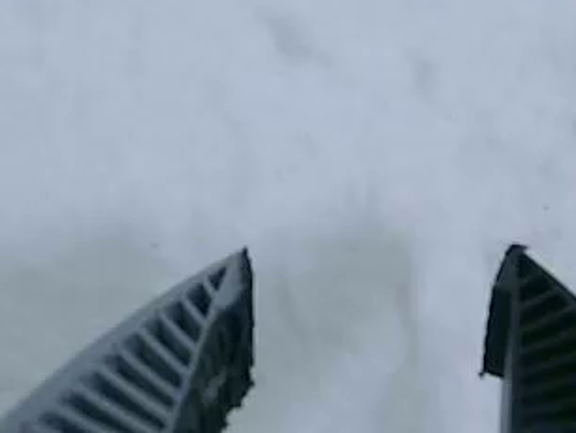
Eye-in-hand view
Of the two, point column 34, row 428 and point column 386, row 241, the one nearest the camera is point column 34, row 428.
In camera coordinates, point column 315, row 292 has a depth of 15 cm.
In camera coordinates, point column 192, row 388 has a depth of 10 cm.
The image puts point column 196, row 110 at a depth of 15 cm.
